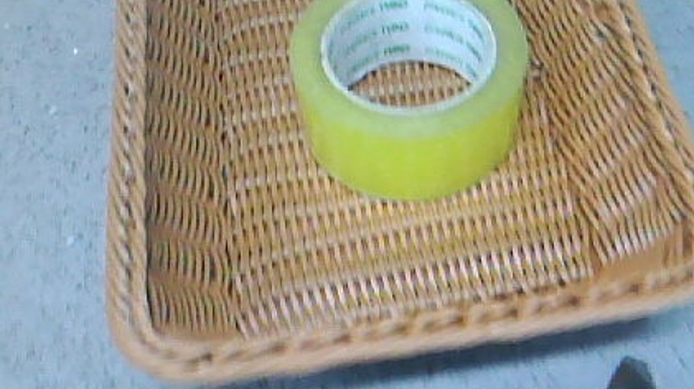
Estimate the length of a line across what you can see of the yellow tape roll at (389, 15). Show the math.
True size ~ 10.2 cm
Edges: (295, 83), (523, 83)
Apparent size = 523 - 295 = 228 px
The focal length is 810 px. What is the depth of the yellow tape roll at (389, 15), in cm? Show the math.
Depth = focal length * true size / apparent size = 810 * 10.2 / 228 = 36.2 cm
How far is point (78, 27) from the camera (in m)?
0.47
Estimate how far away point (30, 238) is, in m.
0.40
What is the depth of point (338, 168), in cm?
38.7
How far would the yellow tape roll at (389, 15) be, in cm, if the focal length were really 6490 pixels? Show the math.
Depth = focal length * true size / apparent size = 6490 * 10.2 / 228 = 290.3 cm
